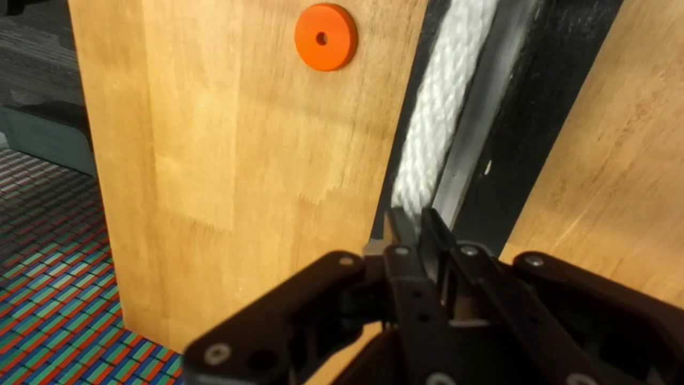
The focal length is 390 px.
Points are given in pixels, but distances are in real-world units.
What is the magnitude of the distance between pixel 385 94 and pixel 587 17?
4.56 inches

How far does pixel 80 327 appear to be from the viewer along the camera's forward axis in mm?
805

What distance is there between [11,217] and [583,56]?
53.21 inches

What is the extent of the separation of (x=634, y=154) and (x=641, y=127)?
0.59 inches

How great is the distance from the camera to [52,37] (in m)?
1.274

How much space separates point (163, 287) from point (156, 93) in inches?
8.58

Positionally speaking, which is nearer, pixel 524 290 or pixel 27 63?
pixel 524 290

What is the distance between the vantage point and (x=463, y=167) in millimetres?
188

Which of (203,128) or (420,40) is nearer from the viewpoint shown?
(420,40)

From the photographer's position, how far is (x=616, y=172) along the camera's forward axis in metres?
0.219

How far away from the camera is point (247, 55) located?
261mm

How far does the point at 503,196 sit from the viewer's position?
0.192m

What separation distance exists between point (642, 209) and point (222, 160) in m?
0.282

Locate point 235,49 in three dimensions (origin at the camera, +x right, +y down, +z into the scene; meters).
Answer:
(-0.072, -0.097, 0.262)

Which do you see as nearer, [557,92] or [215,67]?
[557,92]

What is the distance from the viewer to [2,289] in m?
0.863

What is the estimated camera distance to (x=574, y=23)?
148 millimetres

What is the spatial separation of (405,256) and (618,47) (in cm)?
16.3

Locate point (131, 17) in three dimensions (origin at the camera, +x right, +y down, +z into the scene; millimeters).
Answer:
(-150, -125, 277)

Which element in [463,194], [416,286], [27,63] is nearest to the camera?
[416,286]

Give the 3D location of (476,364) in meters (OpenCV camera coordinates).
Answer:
(0.028, 0.036, 0.082)

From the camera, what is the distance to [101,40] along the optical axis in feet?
0.967

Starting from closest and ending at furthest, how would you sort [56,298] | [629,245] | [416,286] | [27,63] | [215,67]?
[416,286]
[629,245]
[215,67]
[56,298]
[27,63]
